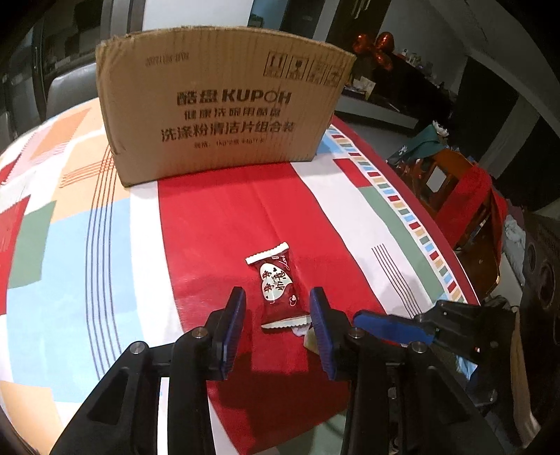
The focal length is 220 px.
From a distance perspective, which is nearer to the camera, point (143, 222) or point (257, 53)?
point (257, 53)

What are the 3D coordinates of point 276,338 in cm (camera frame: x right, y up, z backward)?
(-0.1, -7.1, -14.1)

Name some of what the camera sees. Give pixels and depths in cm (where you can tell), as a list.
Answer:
- dark red snack packet (276, 291): 14.3 cm
- cardboard box (223, 101): 15.4 cm
- patterned tablecloth (86, 223)

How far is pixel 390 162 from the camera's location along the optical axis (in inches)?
19.24

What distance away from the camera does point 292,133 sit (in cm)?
21.6

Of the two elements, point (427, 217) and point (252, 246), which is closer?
point (252, 246)

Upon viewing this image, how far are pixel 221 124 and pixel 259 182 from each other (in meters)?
0.076

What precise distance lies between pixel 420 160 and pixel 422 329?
1.577 feet

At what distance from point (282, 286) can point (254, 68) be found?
174 mm

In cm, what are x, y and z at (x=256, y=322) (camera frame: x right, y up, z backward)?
(-1.5, -6.0, -14.5)

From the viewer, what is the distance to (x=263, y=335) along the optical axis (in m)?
0.140

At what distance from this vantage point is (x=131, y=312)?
0.124 metres

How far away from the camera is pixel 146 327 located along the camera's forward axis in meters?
0.122

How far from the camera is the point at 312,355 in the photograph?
13.8 centimetres

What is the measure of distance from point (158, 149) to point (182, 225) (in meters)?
0.077

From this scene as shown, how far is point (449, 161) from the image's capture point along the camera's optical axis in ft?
1.314

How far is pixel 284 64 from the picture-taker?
0.457ft

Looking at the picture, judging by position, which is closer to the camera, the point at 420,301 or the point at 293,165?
the point at 420,301
